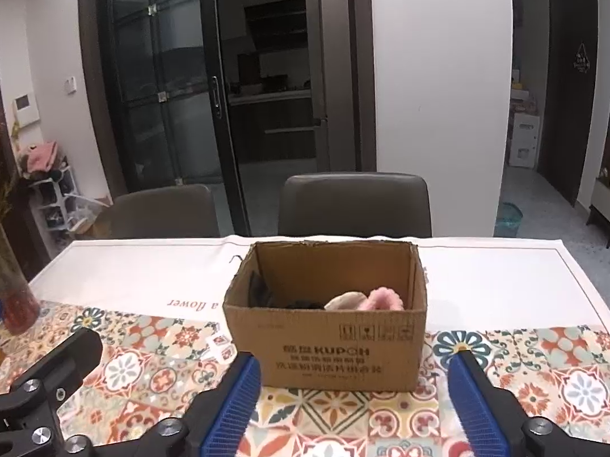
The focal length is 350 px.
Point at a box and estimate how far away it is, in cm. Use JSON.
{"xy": [302, 348], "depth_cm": 40.2}
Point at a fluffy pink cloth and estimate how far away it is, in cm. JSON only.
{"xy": [384, 299], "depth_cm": 46.4}
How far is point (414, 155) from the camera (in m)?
1.487
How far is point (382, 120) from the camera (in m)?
1.413
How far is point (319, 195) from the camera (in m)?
0.846
